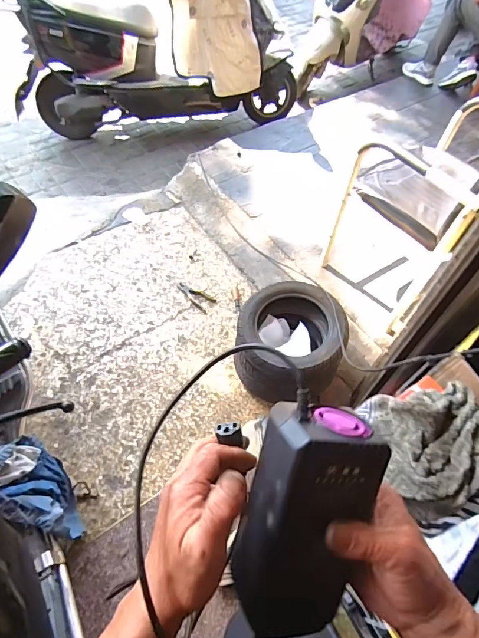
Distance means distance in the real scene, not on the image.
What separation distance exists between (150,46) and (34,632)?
2.586 meters

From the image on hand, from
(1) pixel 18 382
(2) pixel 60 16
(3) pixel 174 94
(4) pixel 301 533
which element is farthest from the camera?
(3) pixel 174 94

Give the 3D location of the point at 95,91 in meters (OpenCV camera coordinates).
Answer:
(-0.819, -1.294, 2.214)

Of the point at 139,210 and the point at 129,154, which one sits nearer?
the point at 139,210

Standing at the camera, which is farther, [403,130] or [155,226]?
[403,130]

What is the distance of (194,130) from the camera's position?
2558mm

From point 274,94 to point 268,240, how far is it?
52.84 inches

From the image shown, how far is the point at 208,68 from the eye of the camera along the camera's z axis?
6.917ft

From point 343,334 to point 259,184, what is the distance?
0.953 meters

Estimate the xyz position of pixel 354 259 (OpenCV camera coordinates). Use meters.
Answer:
(0.465, -0.241, 1.572)

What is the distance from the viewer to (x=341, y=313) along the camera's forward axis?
4.369 feet

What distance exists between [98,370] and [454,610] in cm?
137.7

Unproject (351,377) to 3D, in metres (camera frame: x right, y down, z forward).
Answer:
(0.421, 0.219, 1.470)

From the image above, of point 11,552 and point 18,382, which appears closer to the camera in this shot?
point 11,552

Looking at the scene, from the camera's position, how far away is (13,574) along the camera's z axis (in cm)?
57.8

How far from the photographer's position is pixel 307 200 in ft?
5.979

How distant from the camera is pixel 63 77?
2.103m

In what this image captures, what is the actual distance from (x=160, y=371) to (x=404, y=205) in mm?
1063

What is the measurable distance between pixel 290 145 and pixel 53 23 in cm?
139.1

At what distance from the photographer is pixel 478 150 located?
219.0cm

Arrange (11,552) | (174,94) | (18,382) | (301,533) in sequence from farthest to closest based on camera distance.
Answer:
(174,94) → (18,382) → (11,552) → (301,533)

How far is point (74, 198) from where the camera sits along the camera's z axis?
2154 mm

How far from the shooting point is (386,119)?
2271 mm
